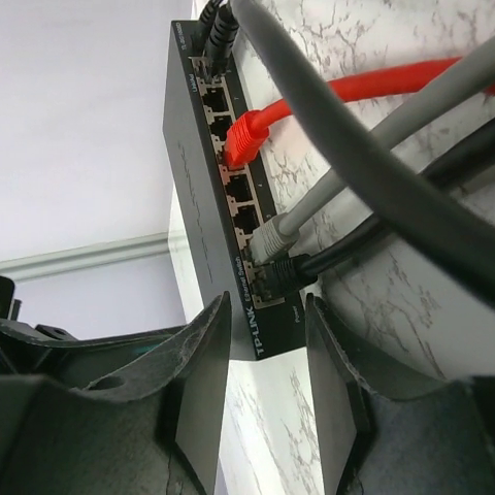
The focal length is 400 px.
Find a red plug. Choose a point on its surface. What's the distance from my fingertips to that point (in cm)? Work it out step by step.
Where the fingertips would meet: at (267, 304), depth ~ 14.9 cm
Red plug: at (245, 138), depth ~ 15.2 cm
Forward = object depth - fingertip depth = 15.2 - 14.9 = 0.3 cm
Right of the fingertips ~ -0.8 cm
Down from the fingertips ~ -6.2 cm
Straight-line distance = sqrt(forward**2 + right**2 + down**2) = sqrt(0.3**2 + (-0.8)**2 + (-6.2)**2) = 6.3 cm
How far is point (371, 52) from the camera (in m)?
0.10
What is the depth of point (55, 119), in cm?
32.6
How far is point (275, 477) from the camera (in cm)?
27.6
